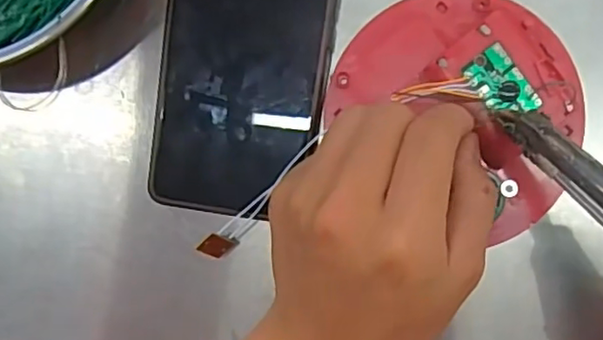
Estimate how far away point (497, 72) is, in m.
0.268
